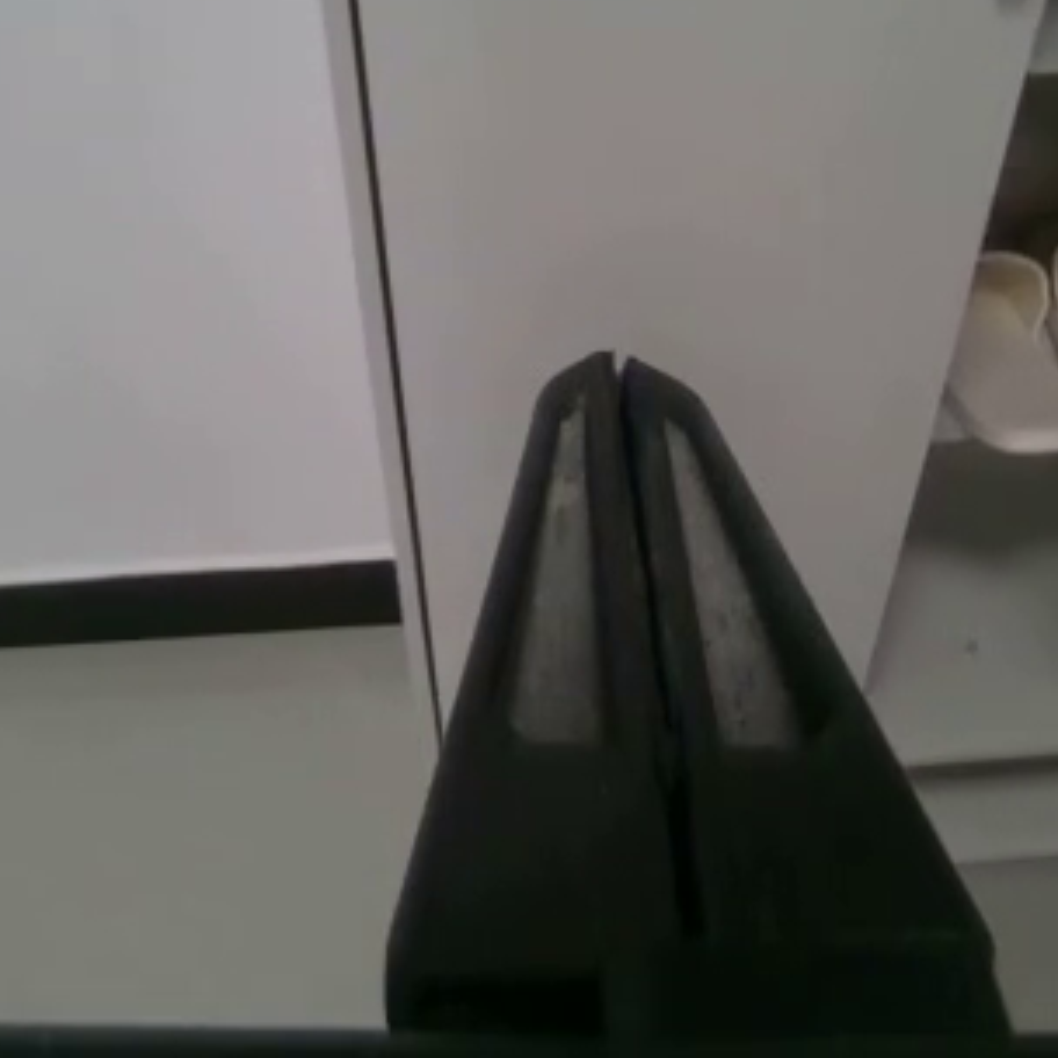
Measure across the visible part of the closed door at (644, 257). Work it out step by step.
Real size ≈ 22.6 cm
Opposite edges: (391, 257), (972, 257)
Apparent size = 972 - 391 = 581 px
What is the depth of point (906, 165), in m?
0.42
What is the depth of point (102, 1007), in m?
0.72
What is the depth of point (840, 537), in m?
0.55
